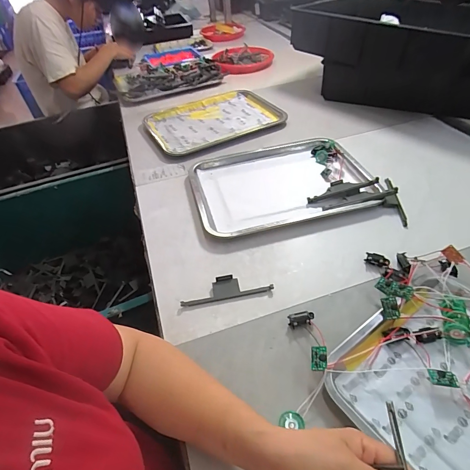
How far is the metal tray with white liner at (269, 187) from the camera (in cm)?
66.3
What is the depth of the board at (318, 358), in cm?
37.2
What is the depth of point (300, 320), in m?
0.425
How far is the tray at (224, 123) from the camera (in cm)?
88.8
